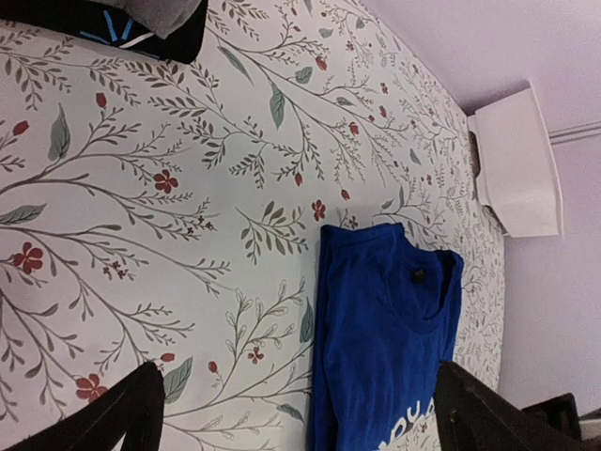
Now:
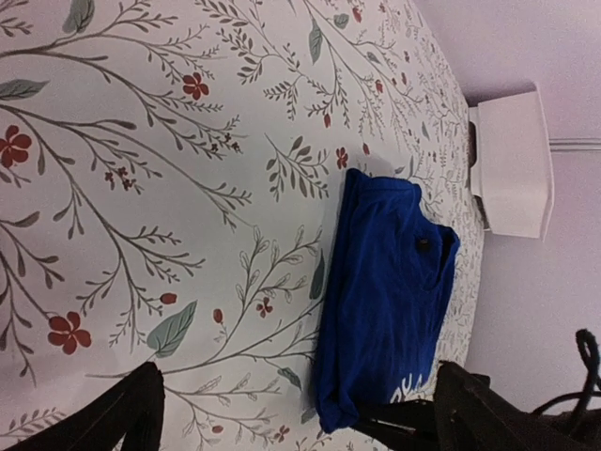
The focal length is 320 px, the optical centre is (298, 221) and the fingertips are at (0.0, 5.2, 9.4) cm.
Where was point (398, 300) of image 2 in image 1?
[393, 337]
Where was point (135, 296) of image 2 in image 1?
[140, 358]
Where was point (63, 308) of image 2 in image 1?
[85, 372]
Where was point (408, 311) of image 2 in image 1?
[406, 345]
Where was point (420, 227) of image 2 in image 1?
[413, 261]
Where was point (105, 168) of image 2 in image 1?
[102, 264]
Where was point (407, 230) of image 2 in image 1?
[393, 270]
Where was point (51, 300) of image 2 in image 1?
[75, 366]
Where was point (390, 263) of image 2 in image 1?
[379, 304]
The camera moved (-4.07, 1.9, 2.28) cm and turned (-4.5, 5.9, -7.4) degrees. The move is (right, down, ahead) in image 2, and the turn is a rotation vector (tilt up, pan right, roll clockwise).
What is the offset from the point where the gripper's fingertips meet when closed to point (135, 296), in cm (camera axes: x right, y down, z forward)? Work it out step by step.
Same point in image 1: (140, 358)
Lens distortion: too large to triangulate
Estimated depth ≈ 12.5 cm
Right of the camera ≈ -7.1 cm
Down from the camera ≈ 3.3 cm
Offset = (right, down, depth) − fingertips = (-7.1, 3.3, 12.5) − (0.0, 5.2, 9.4) = (-7.1, -1.9, 3.1) cm
Would closing now pinch that exact spot? no
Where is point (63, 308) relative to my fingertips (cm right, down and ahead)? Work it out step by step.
Same point in image 1: (85, 372)
Lens distortion: too large to triangulate
Estimated depth ≈ 10.0 cm
Right of the camera ≈ -9.3 cm
Down from the camera ≈ 3.4 cm
Offset = (right, down, depth) − fingertips = (-9.3, 3.4, 10.0) − (0.0, 5.2, 9.4) = (-9.3, -1.8, 0.6) cm
Would closing now pinch that exact spot? no
